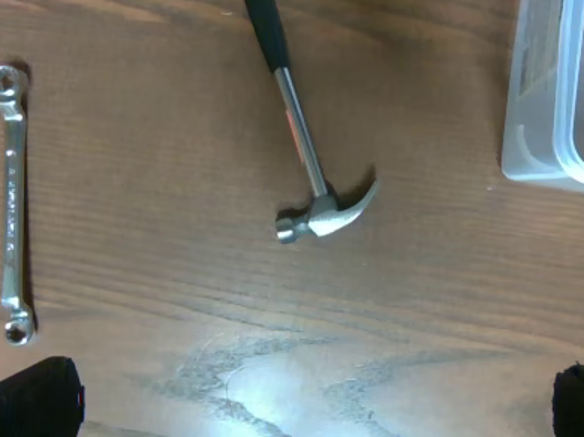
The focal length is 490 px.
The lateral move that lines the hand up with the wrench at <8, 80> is 189mm left.
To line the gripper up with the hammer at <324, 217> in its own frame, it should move 3mm right and 54mm down.
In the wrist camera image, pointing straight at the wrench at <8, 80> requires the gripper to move up.
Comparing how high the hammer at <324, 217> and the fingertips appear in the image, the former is higher.
